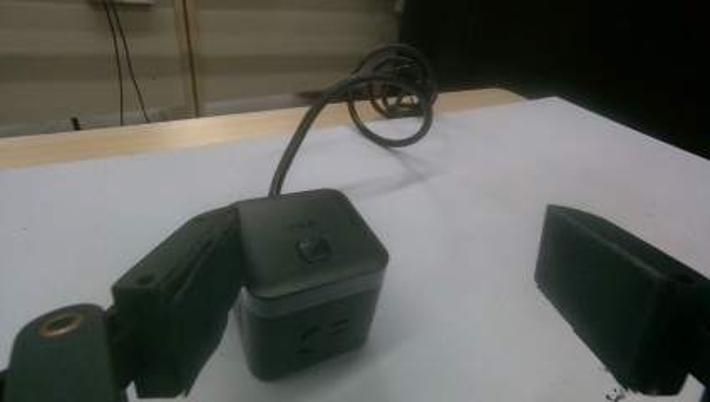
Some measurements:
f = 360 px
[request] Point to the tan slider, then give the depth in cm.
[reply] No tan slider in view, so I can't say.
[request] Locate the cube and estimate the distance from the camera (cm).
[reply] [310, 277], 14 cm
